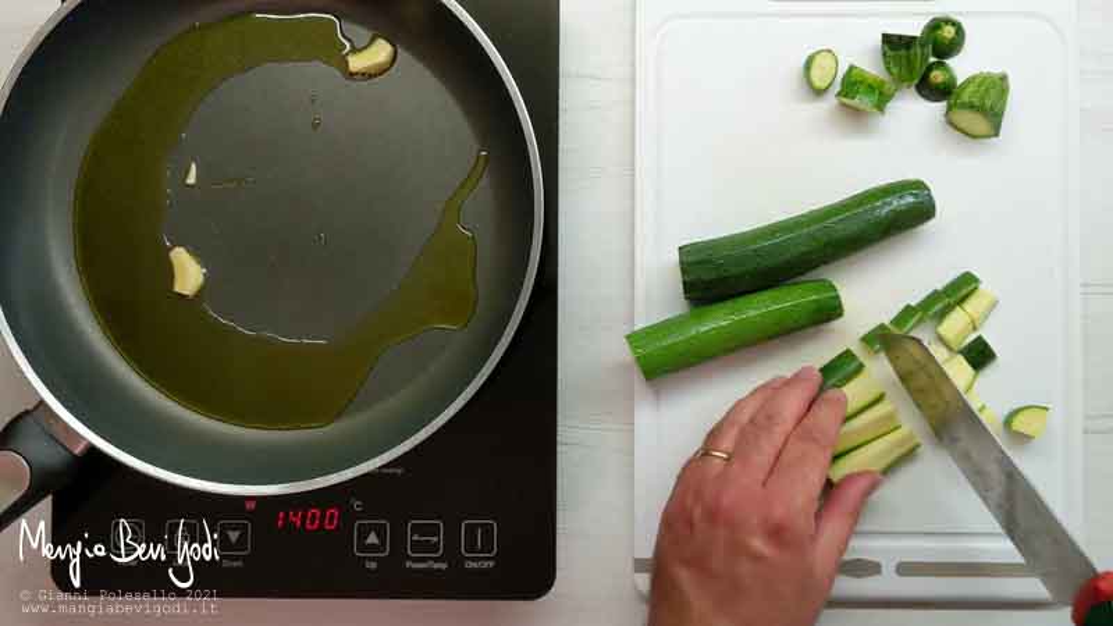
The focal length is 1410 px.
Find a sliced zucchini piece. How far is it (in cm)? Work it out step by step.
Pixel: (875, 455)
Edge pixels: (827, 475), (916, 437)
Size in the image = sqrt((916 - 827)**2 + (475 - 437)**2) = 97 px
Real size ~ 5.4 cm
Depth = focal length * real size / size in the image = 1410 * 5.4 / 97 = 78.5 cm
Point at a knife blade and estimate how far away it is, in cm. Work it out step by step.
Pixel: (989, 470)
Edge pixels: (889, 334), (1076, 593)
Size in the image = sqrt((1076 - 889)**2 + (593 - 334)**2) = 319 px
Real size ~ 17.0 cm
Depth = focal length * real size / size in the image = 1410 * 17.0 / 319 = 75.1 cm
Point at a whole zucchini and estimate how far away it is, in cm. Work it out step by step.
Pixel: (803, 242)
Edge pixels: (683, 281), (931, 198)
Size in the image = sqrt((931 - 683)**2 + (281 - 198)**2) = 262 px
Real size ~ 14.7 cm
Depth = focal length * real size / size in the image = 1410 * 14.7 / 262 = 79.1 cm
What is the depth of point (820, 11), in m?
0.82
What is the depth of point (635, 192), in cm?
81.8
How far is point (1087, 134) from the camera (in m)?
0.82
